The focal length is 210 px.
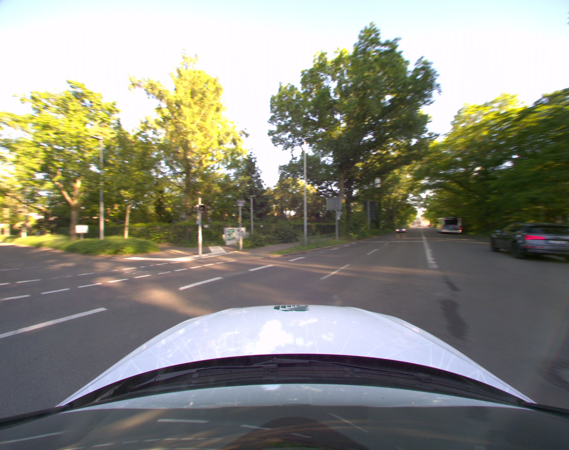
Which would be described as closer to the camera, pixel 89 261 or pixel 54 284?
pixel 54 284

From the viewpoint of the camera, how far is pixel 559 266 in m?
7.88

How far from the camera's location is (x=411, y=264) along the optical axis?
845cm

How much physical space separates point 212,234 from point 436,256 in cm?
1551

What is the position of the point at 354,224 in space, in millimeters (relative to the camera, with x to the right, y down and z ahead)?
(8764, 124, 28364)

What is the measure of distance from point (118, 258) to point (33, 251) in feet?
37.9

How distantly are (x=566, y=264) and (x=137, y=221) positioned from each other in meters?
35.2

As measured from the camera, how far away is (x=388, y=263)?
8.83 meters

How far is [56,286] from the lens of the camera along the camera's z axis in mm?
6369

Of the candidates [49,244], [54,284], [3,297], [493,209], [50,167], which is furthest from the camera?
[493,209]

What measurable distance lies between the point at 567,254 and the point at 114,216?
1859 inches

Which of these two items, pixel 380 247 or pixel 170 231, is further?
pixel 170 231

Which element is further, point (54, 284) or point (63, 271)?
point (63, 271)

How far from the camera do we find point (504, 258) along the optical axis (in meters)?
9.62

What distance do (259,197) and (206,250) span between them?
12778mm

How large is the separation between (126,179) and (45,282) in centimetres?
828

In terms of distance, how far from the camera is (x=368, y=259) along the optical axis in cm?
1007

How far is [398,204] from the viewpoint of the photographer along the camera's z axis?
2183 inches

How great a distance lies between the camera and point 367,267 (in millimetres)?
8161

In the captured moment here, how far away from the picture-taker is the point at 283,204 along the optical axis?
137 feet

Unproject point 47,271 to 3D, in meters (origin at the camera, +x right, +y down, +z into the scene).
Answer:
(-9.85, 1.93, 8.70)

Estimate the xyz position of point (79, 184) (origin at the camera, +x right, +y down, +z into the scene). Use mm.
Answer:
(-21038, -3875, 21439)

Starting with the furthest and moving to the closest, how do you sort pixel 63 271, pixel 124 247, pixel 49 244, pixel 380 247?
1. pixel 49 244
2. pixel 380 247
3. pixel 124 247
4. pixel 63 271
